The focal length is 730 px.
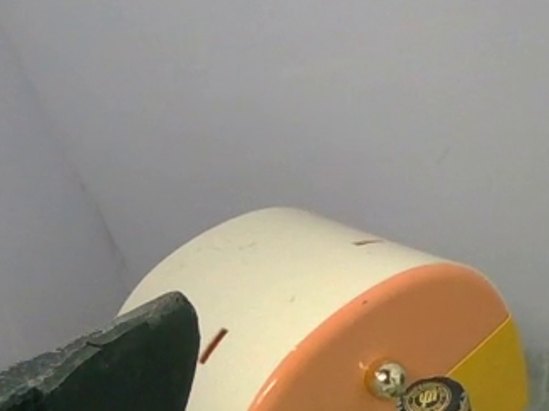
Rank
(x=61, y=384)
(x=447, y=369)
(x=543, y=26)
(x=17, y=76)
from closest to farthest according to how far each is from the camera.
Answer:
1. (x=61, y=384)
2. (x=447, y=369)
3. (x=543, y=26)
4. (x=17, y=76)

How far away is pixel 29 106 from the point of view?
0.642 metres

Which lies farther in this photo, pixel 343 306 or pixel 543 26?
pixel 543 26

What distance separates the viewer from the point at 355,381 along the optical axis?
386 mm

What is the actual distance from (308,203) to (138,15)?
0.203 meters

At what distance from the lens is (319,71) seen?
0.589 m

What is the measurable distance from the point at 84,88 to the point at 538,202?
0.391 metres

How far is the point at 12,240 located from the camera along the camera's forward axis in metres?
0.590

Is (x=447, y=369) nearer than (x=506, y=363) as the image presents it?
Yes

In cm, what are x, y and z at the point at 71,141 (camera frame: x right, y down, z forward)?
(-16.8, -5.4, 67.5)

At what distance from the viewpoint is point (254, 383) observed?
0.370 meters

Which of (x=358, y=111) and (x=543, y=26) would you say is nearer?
(x=543, y=26)

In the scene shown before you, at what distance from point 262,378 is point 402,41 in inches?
11.99

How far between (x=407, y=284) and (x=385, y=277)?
0.013 m

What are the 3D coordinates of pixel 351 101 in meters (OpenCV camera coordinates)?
(0.065, -0.085, 0.594)

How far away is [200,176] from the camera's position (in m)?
0.663

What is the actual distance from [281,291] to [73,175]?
0.323 meters

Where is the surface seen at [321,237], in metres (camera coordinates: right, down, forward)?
(0.032, 0.021, 0.471)

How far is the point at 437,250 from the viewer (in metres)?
0.638

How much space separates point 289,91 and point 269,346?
27.7 centimetres

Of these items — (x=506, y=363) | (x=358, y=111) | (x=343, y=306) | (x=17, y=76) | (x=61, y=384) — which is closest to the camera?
(x=61, y=384)

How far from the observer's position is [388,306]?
391 millimetres

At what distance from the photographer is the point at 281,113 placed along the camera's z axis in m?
0.614
